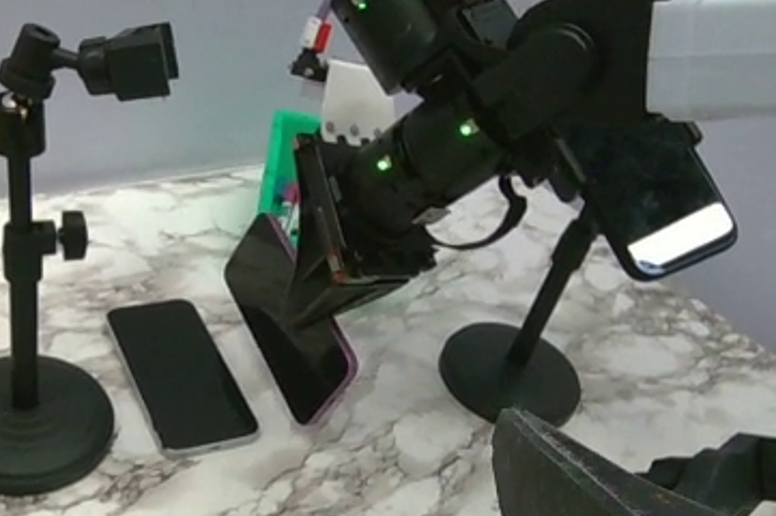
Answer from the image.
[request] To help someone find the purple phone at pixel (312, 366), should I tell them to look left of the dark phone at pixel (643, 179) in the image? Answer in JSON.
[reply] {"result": "yes"}
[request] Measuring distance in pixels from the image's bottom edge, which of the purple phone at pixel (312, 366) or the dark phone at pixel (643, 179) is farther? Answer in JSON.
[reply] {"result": "the dark phone"}
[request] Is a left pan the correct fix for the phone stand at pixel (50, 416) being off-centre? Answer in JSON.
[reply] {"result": "yes"}
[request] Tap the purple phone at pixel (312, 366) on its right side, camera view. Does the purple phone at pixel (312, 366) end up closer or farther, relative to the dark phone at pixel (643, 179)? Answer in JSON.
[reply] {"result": "farther"}
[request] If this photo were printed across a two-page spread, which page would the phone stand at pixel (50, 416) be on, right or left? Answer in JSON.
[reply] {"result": "left"}
